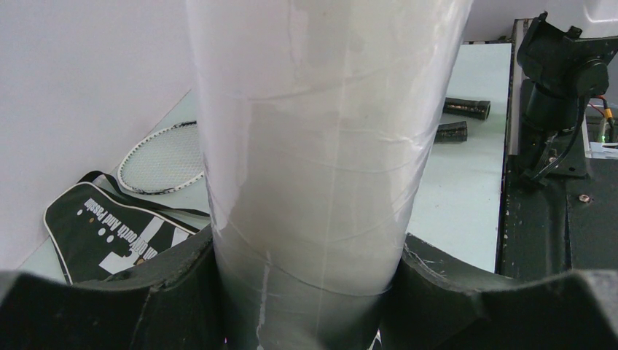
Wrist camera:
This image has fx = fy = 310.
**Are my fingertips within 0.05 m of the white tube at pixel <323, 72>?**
No.

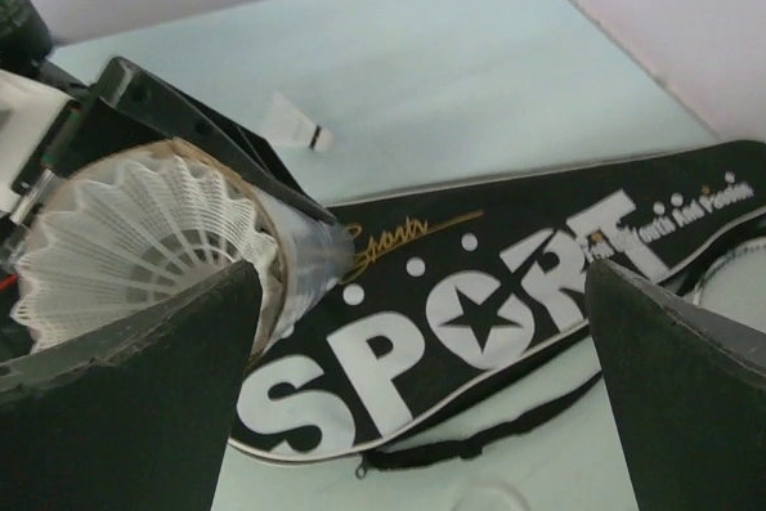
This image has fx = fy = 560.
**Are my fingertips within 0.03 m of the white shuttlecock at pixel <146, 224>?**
No.

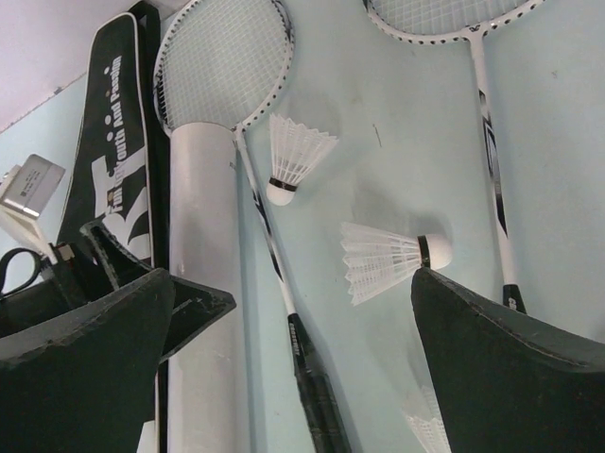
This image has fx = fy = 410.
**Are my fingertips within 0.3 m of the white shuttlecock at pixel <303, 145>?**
Yes.

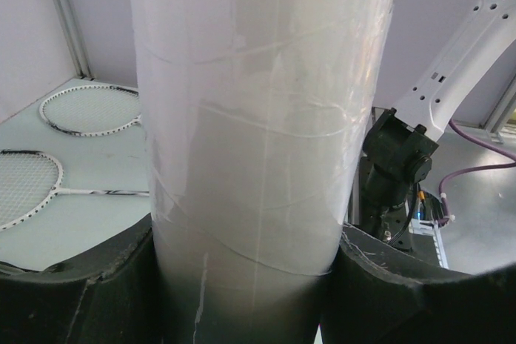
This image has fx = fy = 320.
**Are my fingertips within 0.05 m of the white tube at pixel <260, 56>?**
No.

